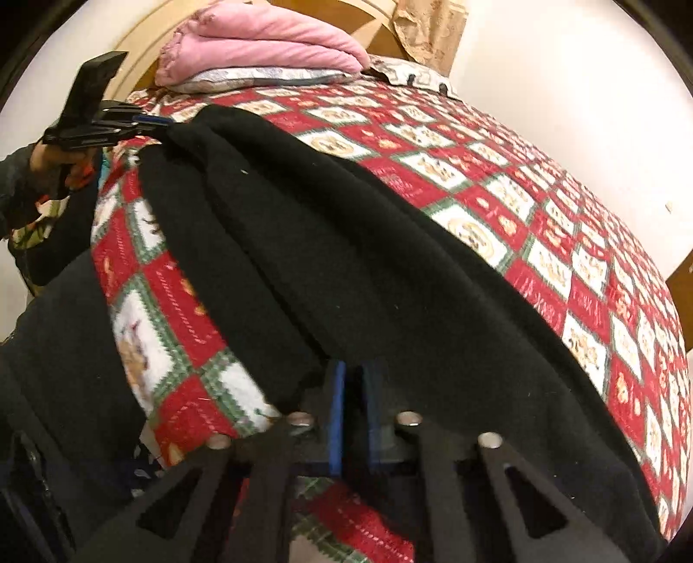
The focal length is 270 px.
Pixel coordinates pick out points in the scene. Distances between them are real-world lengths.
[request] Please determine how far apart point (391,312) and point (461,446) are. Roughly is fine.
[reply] 9cm
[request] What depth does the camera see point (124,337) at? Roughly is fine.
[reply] 13cm
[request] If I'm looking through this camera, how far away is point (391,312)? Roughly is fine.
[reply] 14cm
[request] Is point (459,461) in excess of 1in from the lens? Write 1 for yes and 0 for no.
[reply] 1
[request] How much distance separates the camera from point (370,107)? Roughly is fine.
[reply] 43cm
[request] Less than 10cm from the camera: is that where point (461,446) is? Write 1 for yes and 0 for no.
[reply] 1
